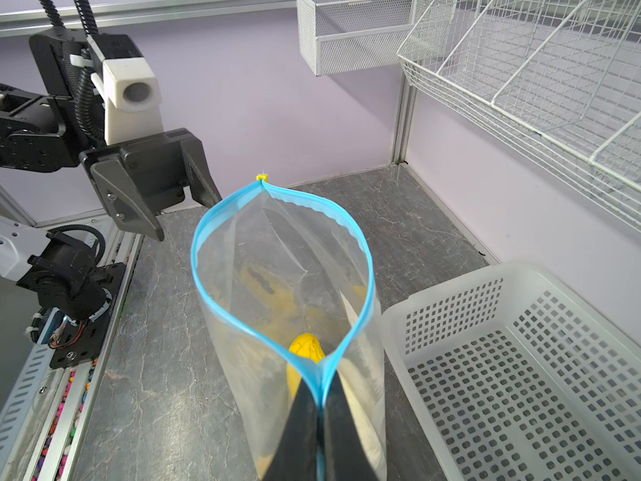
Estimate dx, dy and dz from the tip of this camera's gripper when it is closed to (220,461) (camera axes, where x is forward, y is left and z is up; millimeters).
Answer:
(256, 126, -216)

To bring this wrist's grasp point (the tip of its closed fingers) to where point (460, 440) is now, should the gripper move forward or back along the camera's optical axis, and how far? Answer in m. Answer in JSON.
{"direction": "forward", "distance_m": 0.251}

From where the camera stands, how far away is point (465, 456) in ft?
1.105

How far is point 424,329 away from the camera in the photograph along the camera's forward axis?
15.06 inches

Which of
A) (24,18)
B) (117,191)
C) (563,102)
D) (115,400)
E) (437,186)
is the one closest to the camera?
(117,191)

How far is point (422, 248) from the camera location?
56.9cm

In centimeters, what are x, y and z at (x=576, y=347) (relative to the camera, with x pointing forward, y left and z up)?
(36.0, -33.3, -13.0)

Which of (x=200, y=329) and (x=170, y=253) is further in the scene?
(x=170, y=253)

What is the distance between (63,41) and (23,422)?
0.488 metres

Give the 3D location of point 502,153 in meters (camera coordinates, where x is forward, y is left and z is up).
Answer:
(0.499, -0.336, 0.151)

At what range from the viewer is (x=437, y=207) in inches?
25.70

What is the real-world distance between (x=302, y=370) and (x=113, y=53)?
0.827 feet

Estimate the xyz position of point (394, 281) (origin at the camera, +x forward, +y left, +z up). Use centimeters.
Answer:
(51.9, -14.1, -7.3)

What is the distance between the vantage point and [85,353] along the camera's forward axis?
453 mm

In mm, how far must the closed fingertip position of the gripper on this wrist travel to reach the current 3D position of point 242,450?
349

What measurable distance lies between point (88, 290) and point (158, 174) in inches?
13.56

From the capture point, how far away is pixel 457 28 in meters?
0.487

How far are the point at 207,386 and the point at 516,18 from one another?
690 millimetres

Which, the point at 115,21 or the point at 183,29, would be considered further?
the point at 183,29

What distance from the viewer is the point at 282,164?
0.763m

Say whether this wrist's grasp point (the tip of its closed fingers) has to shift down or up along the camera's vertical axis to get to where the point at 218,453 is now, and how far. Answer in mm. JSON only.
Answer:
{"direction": "down", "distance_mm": 211}

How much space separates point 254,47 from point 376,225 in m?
0.452

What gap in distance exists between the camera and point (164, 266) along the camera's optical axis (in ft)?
1.896

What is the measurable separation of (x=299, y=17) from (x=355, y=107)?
254 millimetres

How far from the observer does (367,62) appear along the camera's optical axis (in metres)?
0.493

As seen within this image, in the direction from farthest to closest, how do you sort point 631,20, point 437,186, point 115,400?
point 437,186 → point 115,400 → point 631,20

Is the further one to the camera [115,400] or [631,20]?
[115,400]
